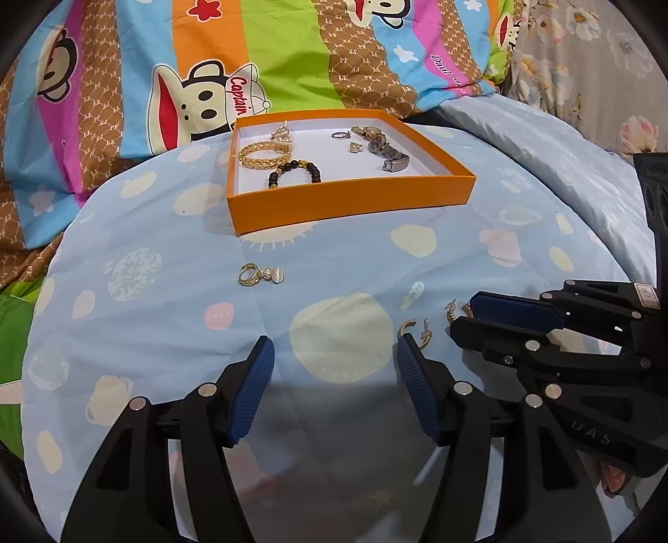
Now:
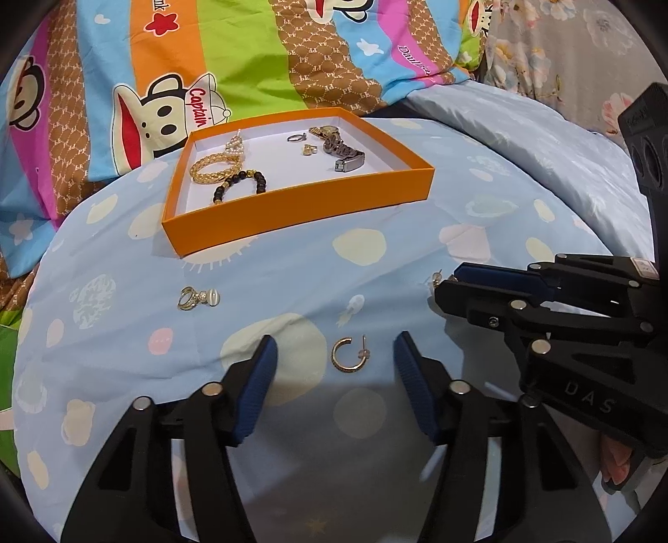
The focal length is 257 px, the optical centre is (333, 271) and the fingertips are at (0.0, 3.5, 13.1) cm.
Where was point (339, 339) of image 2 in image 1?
[405, 320]
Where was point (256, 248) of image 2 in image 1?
[318, 233]
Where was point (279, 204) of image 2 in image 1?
[337, 195]
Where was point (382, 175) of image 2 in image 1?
[429, 178]
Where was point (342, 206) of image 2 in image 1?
[393, 203]
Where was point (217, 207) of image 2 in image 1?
[278, 190]
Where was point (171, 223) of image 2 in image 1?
[234, 199]
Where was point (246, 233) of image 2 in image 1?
[306, 218]
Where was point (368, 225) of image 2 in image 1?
[419, 222]
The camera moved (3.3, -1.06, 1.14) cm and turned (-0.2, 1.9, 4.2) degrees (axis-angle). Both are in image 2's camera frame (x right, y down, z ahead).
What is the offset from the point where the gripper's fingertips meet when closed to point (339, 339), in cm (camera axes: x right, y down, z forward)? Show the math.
Match in image 1: (405, 320)
Lens distortion: small
With the camera's turn undone = (405, 320) rotated by (0.2, -1.9, -4.2) degrees = (399, 314)
Shift in x = 399 - 339 = 60 px
Pixels from centre = 399 - 333 = 66 px
Depth = (focal length × move right - pixels from centre × move ahead) / shift = (257 × 3.3 - 66 × 1.14) / 60 = (848.1 - 75.24) / 60 = 772.86 / 60 = 12.9 cm
Right of the camera = (x - centre x) × depth / focal length = (339 - 333) × 12.9 / 257 = 0.3 cm
Down from the camera = (y - centre y) × depth / focal length = (339 - 271) × 12.9 / 257 = 3.4 cm
From the fingertips = (right, down, depth) - fingertips = (0.3, 3.4, 12.9) - (0.0, 3.5, 13.1) = (0.3, -0.1, -0.2) cm
Between the fingers? yes
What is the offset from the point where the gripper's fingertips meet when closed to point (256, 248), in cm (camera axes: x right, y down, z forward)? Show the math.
Match in image 1: (318, 233)
Lens distortion: small
With the camera's turn undone = (318, 233) rotated by (0.2, -1.9, -4.2) degrees = (307, 233)
Shift in x = 307 - 256 = 51 px
Pixels from centre = 307 - 333 = -26 px
Depth = (focal length × move right - pixels from centre × move ahead) / shift = (257 × 3.3 - (-26) × 1.14) / 51 = (848.1 - (-29.64)) / 51 = 877.74 / 51 = 17.2 cm
Right of the camera ≈ -5.3 cm
Down from the camera ≈ -1.6 cm
From the fingertips = (right, down, depth) - fingertips = (-5.3, -1.6, 17.2) - (0.0, 3.5, 13.1) = (-5.3, -5.1, 4.1) cm
Between the fingers? no
